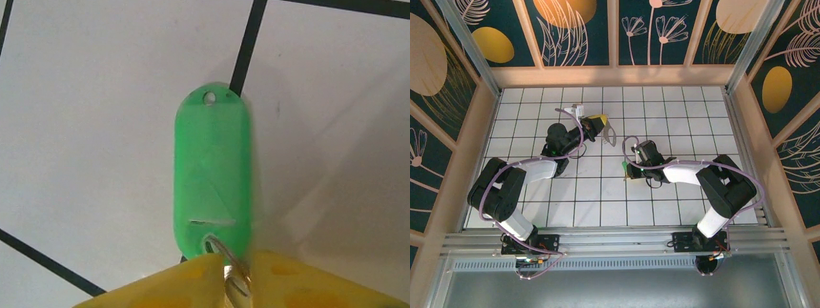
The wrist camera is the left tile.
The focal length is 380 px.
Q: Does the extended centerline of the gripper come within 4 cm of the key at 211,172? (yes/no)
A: yes
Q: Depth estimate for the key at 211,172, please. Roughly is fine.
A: 10 cm
